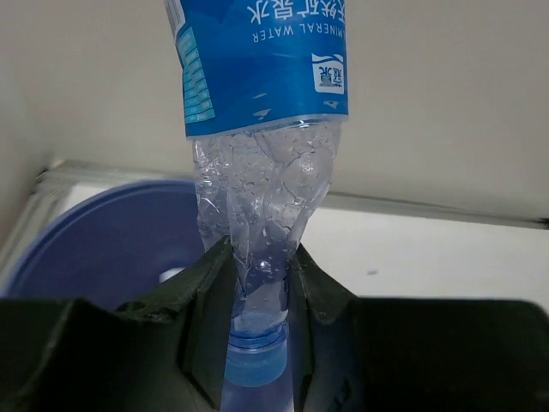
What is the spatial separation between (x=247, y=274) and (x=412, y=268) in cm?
60.8

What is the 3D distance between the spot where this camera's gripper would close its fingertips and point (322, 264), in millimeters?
498

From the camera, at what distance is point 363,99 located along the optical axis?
1.849ft

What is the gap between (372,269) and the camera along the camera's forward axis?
0.642 m

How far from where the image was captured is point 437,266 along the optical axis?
675mm

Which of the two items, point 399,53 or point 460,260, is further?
point 460,260

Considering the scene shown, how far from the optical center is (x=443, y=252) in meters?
0.701

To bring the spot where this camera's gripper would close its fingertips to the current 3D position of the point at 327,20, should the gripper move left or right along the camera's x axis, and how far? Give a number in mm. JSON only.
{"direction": "right", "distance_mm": 23}

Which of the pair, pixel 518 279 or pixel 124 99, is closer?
pixel 124 99

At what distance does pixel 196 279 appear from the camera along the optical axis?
95mm

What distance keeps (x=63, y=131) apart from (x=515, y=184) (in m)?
0.929

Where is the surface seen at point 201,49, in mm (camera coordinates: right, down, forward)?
(-24, -53, 110)

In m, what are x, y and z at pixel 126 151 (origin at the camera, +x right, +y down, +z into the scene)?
(-0.291, -0.114, 0.660)

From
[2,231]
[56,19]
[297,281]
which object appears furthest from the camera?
[2,231]

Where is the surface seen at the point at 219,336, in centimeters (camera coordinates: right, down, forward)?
(-1.7, 3.8, 10.1)

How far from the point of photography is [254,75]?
0.347 ft

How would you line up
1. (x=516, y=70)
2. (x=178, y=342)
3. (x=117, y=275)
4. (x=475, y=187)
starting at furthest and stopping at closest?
(x=475, y=187), (x=516, y=70), (x=117, y=275), (x=178, y=342)

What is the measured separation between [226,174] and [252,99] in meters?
0.033

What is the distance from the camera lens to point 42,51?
50.0 centimetres

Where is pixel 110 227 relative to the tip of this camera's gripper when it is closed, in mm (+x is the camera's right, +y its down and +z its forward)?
(-152, 1, 174)

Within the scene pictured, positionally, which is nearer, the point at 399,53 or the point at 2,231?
the point at 399,53

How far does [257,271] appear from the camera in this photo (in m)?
0.130

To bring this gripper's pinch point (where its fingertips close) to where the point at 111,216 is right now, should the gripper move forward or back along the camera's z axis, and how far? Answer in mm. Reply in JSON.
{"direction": "forward", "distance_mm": 170}

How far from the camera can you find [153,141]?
640 millimetres

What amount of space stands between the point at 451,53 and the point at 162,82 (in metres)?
0.448

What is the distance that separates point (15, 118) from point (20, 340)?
712 mm

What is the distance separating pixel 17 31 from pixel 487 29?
0.667 meters
